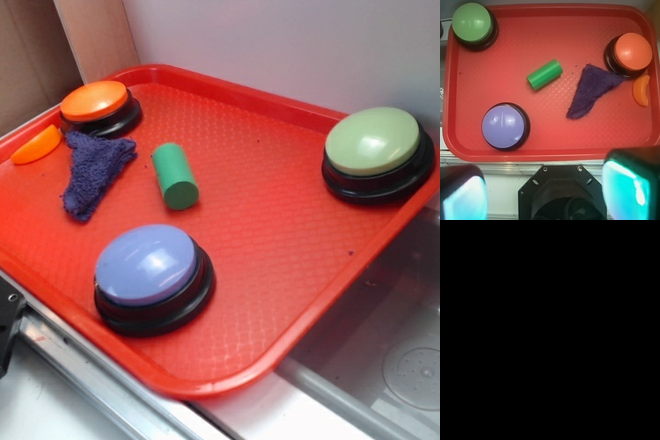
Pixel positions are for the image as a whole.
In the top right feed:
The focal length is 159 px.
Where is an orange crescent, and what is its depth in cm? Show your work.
Location: (641, 90)
Edge pixels: (640, 104), (641, 75)
Apparent span = sqrt((641 - 640)^2 + (104 - 75)^2) = 29 px
Real span ≈ 6.2 cm
Distance = focal length * real span / apparent span = 159 * 6.2 / 29 = 34.0 cm
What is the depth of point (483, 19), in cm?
29.8
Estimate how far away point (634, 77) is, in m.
0.32
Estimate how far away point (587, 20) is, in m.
0.34
